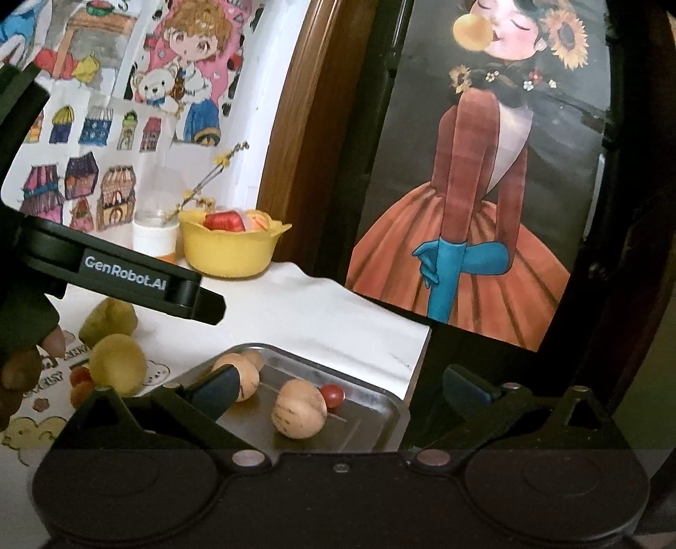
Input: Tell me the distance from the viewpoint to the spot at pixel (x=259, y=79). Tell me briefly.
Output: Roughly 22.7 inches from the viewpoint.
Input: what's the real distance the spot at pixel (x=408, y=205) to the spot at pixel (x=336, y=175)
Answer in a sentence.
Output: That's roughly 8.2 inches.
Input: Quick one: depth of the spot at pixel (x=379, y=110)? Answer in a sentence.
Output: It's roughly 28.7 inches from the lens.
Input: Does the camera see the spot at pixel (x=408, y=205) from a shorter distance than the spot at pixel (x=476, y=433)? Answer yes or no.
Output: No.
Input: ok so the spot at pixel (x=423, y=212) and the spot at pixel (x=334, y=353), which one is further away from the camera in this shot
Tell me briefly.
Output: The spot at pixel (x=423, y=212), I'd say.
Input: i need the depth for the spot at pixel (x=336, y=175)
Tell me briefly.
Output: Somewhere near 31.9 inches.
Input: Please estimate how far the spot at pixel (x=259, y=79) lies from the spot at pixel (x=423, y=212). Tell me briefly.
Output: Estimated: 20.3 inches.
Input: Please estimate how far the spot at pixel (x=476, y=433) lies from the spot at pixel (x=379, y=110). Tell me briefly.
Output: Somewhere around 33.1 inches.
